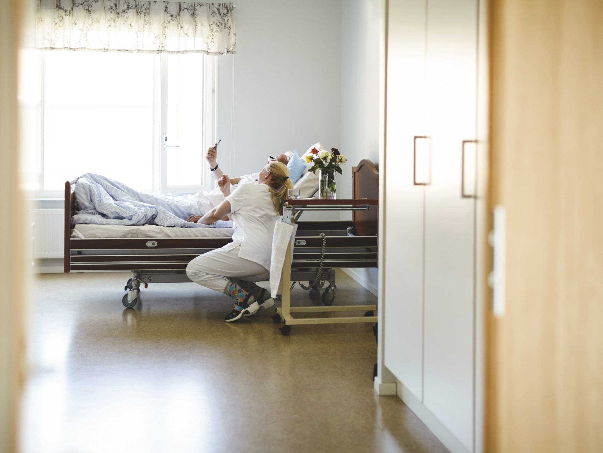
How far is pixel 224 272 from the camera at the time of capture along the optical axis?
335 centimetres

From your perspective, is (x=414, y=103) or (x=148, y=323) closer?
(x=414, y=103)

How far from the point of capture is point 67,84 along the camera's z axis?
5126mm

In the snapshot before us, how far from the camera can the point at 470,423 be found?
1.45 m

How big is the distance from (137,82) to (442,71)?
427 centimetres

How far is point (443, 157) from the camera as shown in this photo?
1.62 m

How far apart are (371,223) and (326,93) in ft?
7.05

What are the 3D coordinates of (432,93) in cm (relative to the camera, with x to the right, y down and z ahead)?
(43, -43, 170)

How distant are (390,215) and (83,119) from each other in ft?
13.6

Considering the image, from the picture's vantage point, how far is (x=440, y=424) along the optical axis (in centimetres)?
174

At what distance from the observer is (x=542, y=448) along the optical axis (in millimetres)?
1169

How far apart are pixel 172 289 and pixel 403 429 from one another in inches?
117

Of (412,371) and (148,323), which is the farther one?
(148,323)

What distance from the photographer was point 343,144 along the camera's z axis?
540cm

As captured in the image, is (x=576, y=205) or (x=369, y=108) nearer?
(x=576, y=205)

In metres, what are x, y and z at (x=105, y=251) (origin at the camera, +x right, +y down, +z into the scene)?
(-1.34, 0.17, 3.52)

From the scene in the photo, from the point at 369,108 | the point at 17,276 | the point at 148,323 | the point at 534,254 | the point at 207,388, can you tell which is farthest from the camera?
the point at 369,108

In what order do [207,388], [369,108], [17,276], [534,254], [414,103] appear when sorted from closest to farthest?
[17,276] < [534,254] < [414,103] < [207,388] < [369,108]

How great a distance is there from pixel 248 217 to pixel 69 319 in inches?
53.6

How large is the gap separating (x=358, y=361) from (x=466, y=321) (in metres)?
1.22

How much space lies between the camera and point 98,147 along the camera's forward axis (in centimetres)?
521

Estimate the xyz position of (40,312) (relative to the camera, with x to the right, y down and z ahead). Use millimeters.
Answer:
(-1801, 593, 3541)

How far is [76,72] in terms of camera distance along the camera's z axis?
16.8ft
